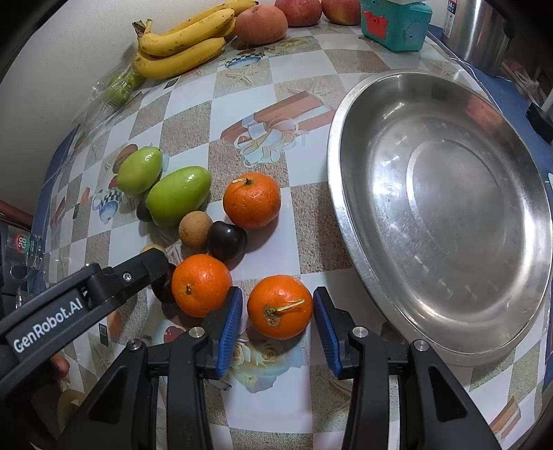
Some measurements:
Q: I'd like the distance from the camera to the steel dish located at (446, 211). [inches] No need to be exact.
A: About 5 in.
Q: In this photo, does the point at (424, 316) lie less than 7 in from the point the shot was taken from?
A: Yes.
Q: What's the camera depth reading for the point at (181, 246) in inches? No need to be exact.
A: About 6 in.
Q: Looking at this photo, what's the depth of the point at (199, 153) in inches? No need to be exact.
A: About 7 in.
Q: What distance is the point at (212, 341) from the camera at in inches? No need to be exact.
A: About 3 in.
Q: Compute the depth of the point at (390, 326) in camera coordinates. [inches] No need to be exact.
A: About 4 in.
